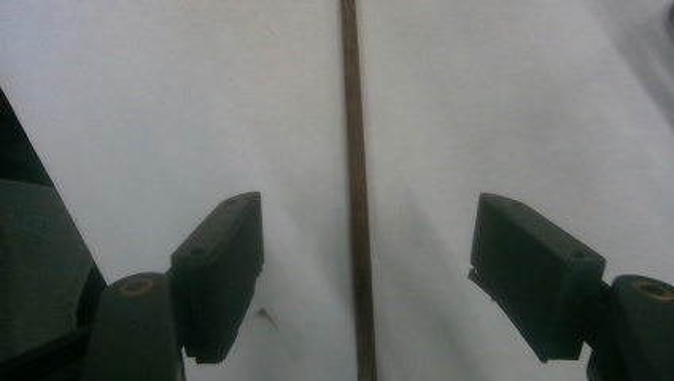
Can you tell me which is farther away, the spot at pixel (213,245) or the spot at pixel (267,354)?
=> The spot at pixel (267,354)
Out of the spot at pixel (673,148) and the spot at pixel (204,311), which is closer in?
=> The spot at pixel (204,311)
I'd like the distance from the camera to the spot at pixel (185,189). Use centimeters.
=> ~13.3 centimeters
